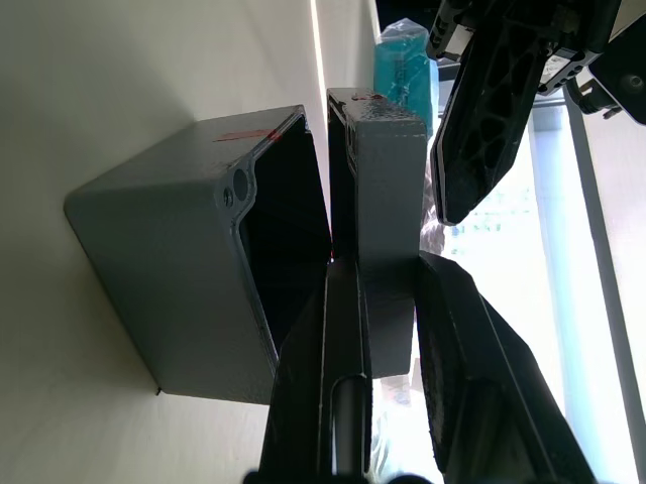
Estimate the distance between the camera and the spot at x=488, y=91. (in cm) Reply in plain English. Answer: The camera is 14.1 centimeters from the spot at x=488, y=91.
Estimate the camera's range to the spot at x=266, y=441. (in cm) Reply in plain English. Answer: Somewhere near 5.7 centimeters.
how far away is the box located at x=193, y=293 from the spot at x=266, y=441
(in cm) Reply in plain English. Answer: Around 4.5 centimeters, point to point.
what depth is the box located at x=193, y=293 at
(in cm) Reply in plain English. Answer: Somewhere near 9.2 centimeters.
